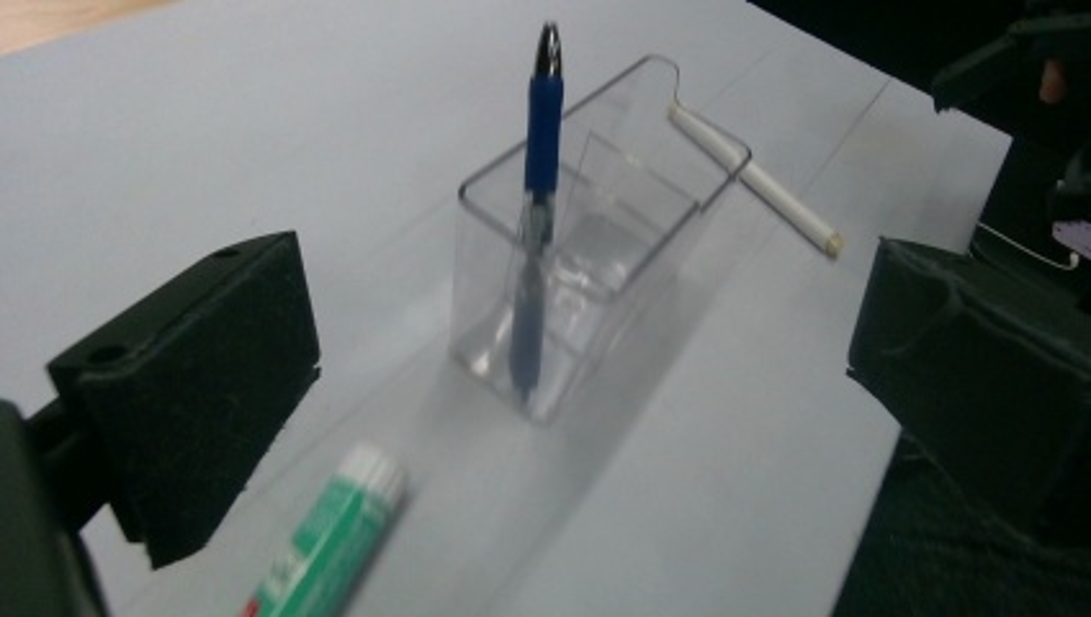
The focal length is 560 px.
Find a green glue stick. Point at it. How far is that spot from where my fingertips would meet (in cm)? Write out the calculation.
Where the fingertips would meet: pixel (570, 284), depth ≈ 10.8 cm
Green glue stick: pixel (304, 587), depth ≈ 17.6 cm
Ahead = object depth − fingertip depth = 17.6 − 10.8 = 6.8 cm
Right of the fingertips ≈ -8.1 cm
Down from the fingertips ≈ 9.3 cm
Straight-line distance = √(ahead² + right² + down²) = √(6.8² + (-8.1)² + 9.3²) = 14.1 cm
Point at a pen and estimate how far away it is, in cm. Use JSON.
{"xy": [546, 83], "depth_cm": 17.8}
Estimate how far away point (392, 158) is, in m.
0.323
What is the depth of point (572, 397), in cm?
25.6
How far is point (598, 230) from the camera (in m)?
0.300
